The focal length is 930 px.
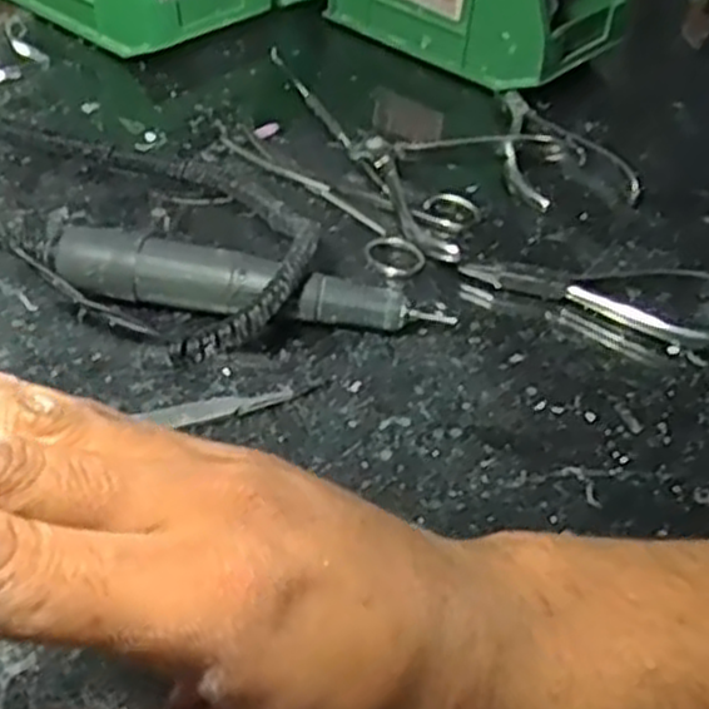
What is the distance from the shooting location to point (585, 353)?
0.400 metres

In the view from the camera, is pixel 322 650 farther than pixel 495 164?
No

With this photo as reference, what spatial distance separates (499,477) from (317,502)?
0.519ft

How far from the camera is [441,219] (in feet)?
1.504

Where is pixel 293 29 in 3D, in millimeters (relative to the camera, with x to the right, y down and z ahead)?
(-41, -219, 629)

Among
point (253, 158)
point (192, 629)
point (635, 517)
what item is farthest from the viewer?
point (253, 158)

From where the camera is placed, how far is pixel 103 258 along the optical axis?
38.2 cm

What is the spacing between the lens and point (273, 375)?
373mm

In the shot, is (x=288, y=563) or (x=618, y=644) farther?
(x=618, y=644)

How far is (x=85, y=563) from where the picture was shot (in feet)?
0.530

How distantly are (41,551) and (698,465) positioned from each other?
0.267m

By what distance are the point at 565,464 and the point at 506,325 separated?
8.1cm

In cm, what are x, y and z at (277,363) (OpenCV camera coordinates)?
(-3.1, 0.4, 37.9)

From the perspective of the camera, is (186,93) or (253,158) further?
(186,93)

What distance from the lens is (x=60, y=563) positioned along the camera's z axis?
161 mm

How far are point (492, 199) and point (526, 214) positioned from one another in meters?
0.020

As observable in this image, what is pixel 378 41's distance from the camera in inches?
24.44

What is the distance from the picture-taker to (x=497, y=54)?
1.850 ft

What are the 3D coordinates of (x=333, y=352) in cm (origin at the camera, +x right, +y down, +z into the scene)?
(-0.9, -0.1, 38.7)

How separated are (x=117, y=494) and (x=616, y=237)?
13.75 inches

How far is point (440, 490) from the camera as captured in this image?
33.6 centimetres

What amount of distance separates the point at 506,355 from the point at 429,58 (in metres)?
0.278

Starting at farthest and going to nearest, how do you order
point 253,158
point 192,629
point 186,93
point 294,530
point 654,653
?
point 186,93 → point 253,158 → point 654,653 → point 294,530 → point 192,629
